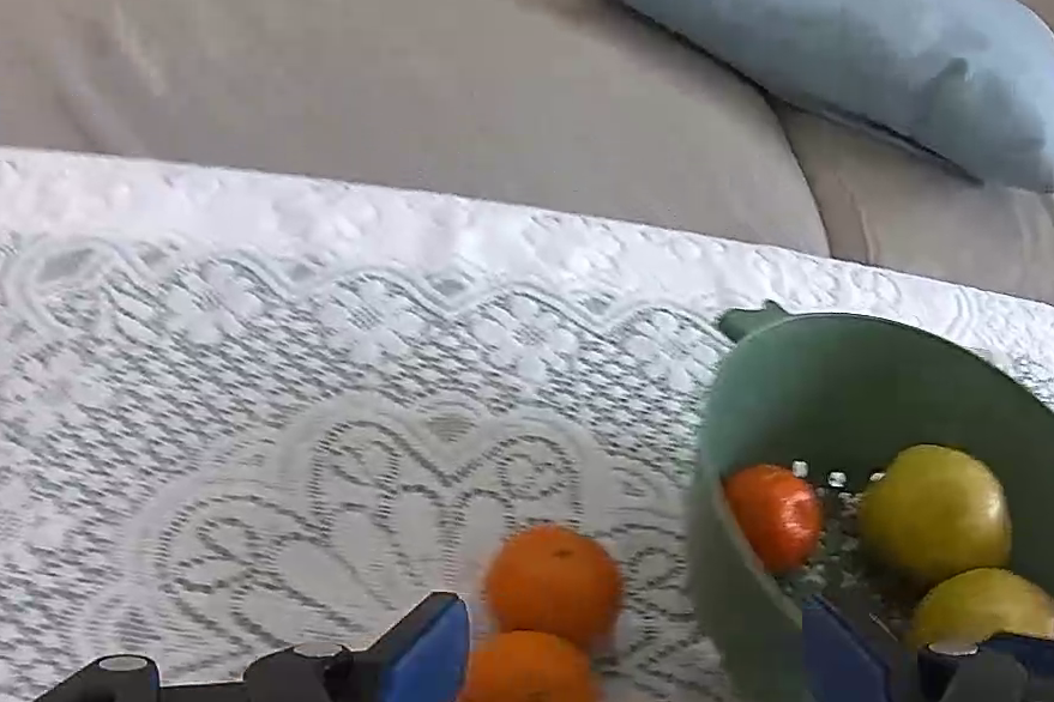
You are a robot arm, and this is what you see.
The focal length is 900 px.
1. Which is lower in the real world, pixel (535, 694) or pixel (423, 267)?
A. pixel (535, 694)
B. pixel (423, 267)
B
